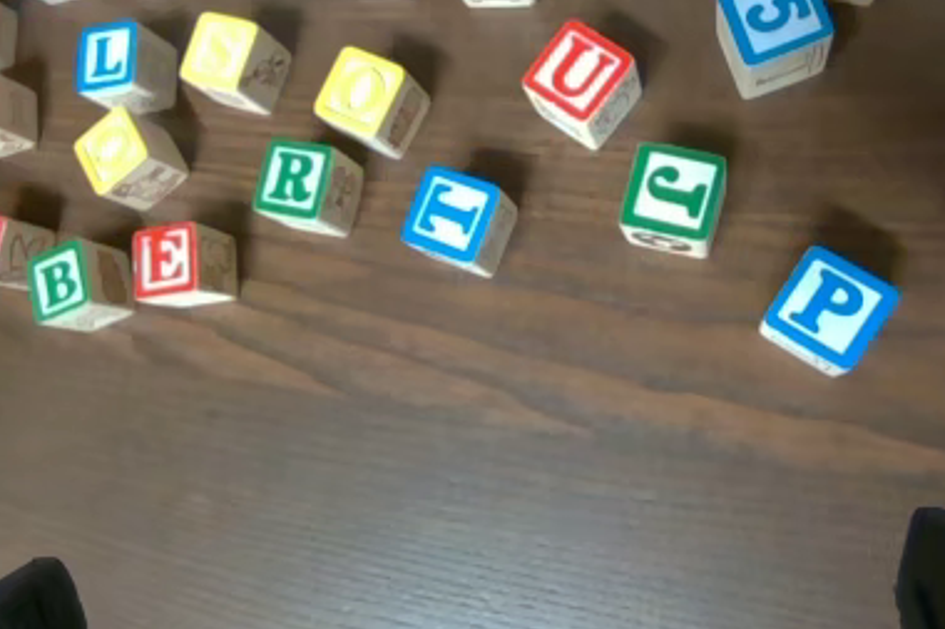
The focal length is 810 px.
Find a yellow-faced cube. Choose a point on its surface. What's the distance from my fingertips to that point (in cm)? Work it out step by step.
Where the fingertips would meet: pixel (460, 603), depth ≈ 9.5 cm
Yellow-faced cube: pixel (374, 103), depth ≈ 30.8 cm
Ahead = object depth − fingertip depth = 30.8 − 9.5 = 21.3 cm
Right of the fingertips ≈ -3.3 cm
Down from the fingertips ≈ -11.3 cm
Straight-line distance = √(ahead² + right² + down²) = √(21.3² + (-3.3)² + (-11.3)²) = 24.3 cm
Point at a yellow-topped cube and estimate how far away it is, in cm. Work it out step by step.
Location: (235, 63)
Edges: (190, 47), (287, 79)
Size in pixels = √((287 − 190)² + (79 − 47)²) = 102 px
Actual size ≈ 4.2 cm
Depth = focal length × actual size / size in pixels = 810 × 4.2 / 102 = 33.4 cm
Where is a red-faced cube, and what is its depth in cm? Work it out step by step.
Location: (185, 252)
Edges: (133, 263), (235, 263)
Size in pixels = 235 − 133 = 102 px
Actual size ≈ 4.1 cm
Depth = focal length × actual size / size in pixels = 810 × 4.1 / 102 = 32.6 cm
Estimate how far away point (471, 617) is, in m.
0.300
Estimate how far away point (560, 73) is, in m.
0.287
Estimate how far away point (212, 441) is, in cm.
34.4
